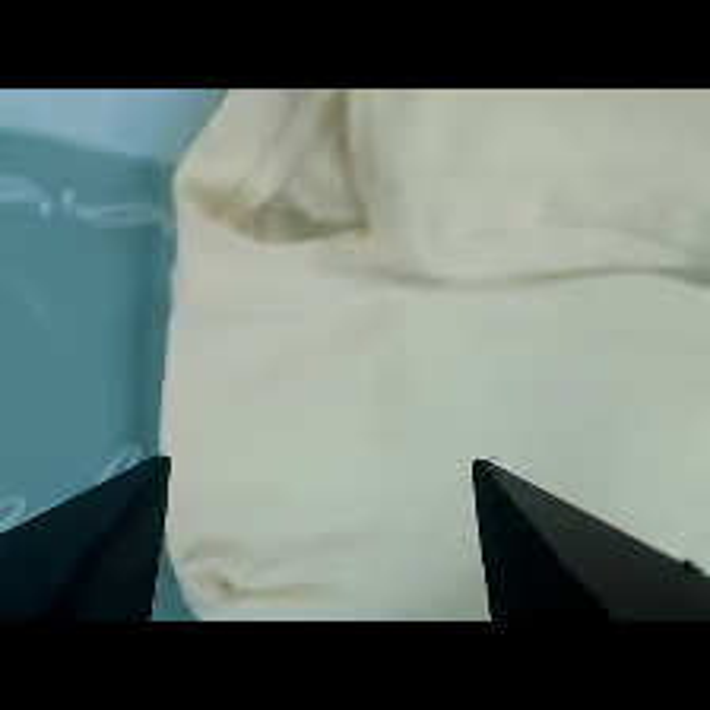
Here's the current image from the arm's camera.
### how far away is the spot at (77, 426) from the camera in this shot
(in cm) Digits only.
25.3

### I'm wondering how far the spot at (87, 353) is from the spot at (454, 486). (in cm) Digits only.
18.3

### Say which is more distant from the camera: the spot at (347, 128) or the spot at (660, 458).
spot at (660, 458)

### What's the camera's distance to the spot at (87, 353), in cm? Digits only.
23.9

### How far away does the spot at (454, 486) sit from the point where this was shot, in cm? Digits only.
35.0

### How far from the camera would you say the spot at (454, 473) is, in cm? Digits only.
34.5

